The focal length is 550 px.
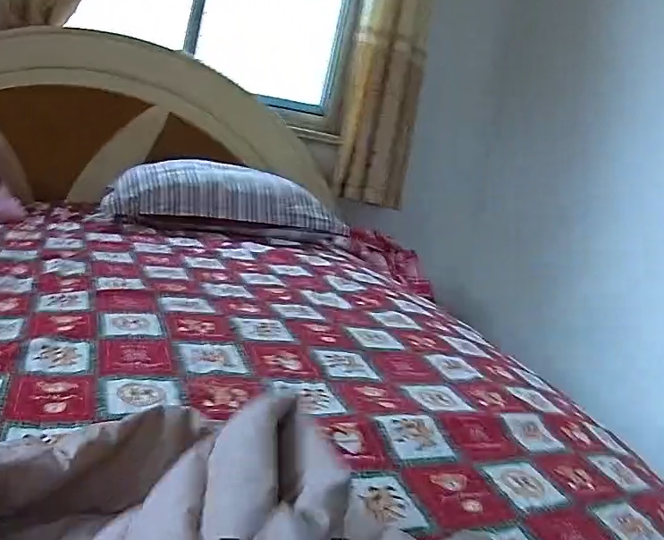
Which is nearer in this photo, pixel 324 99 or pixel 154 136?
pixel 154 136

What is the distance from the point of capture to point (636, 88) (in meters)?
1.56

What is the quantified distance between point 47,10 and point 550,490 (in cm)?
174.5

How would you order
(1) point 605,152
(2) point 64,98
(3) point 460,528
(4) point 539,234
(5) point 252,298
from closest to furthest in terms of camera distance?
(3) point 460,528, (5) point 252,298, (2) point 64,98, (1) point 605,152, (4) point 539,234

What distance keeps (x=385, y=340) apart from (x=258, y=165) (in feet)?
3.34

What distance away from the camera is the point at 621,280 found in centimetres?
159.7

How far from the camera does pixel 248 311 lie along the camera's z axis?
2.814 ft

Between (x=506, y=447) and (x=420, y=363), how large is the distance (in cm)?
23.4

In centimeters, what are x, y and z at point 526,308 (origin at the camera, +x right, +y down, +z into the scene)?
(72.6, 11.7, 197.2)

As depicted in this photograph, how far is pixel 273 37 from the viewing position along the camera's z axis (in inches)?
72.44

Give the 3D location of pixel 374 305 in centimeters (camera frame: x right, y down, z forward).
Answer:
(8.2, 6.7, 106.0)

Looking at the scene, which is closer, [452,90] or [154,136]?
[154,136]

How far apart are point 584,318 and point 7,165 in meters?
1.88

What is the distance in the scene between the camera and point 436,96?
2047mm

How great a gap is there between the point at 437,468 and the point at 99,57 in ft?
4.90

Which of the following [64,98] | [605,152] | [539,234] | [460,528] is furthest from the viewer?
[539,234]

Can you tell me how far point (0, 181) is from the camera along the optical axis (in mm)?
1297

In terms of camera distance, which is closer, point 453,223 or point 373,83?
point 373,83

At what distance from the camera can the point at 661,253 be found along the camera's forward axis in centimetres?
146.5

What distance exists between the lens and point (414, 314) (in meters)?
1.06

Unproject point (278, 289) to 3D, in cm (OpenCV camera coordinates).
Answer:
(-9.9, 3.5, 102.2)

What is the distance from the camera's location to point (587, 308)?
1714 mm

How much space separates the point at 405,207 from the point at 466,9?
872 mm
